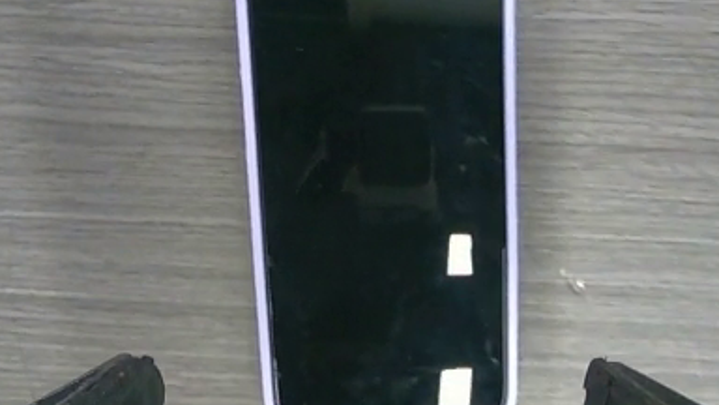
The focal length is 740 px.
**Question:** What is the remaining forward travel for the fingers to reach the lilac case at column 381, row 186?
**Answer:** I'd say 0.074 m.

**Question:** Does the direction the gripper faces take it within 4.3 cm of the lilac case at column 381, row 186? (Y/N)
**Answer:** Y

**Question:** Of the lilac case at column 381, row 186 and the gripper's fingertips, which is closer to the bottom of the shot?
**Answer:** The gripper's fingertips are closer to the bottom edge than the lilac case at column 381, row 186.

